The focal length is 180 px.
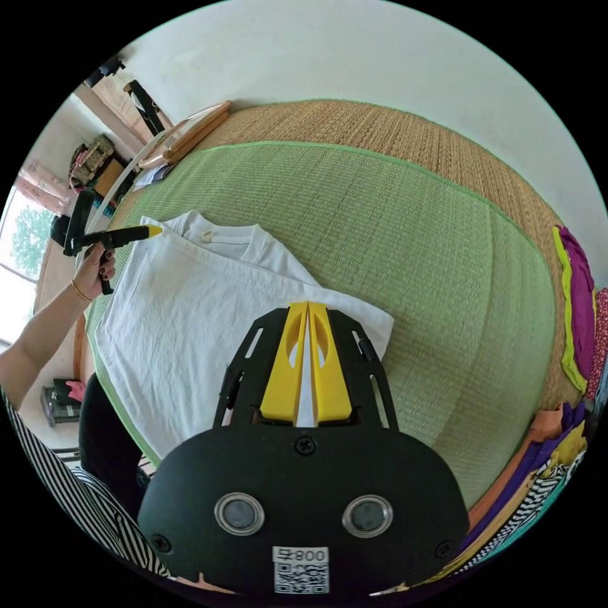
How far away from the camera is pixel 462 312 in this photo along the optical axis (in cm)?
17.4

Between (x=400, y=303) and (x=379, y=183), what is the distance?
0.198 meters

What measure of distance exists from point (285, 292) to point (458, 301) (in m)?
0.228

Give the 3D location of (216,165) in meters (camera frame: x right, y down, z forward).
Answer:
(-0.223, -0.363, 0.325)

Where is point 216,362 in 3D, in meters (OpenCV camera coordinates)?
(-0.121, 0.072, 0.219)

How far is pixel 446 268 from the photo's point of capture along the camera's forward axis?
189 mm

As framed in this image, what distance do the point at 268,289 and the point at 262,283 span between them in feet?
0.040

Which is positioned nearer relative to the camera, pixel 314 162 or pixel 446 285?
pixel 446 285

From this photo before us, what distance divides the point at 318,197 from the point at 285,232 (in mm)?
81

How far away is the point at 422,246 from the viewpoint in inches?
7.92

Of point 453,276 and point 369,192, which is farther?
point 369,192

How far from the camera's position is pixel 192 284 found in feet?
0.844

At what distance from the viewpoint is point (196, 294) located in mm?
251

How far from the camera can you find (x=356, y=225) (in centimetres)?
22.7

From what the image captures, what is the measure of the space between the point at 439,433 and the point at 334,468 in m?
0.224

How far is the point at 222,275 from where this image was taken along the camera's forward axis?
0.809 feet

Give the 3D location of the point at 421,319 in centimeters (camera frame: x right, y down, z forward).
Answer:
(14.1, 1.1, 18.7)

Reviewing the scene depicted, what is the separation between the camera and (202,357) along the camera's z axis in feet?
0.740

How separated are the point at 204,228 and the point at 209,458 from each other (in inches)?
13.59

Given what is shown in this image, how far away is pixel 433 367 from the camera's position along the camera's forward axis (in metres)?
0.172

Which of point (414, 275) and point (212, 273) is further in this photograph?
point (212, 273)
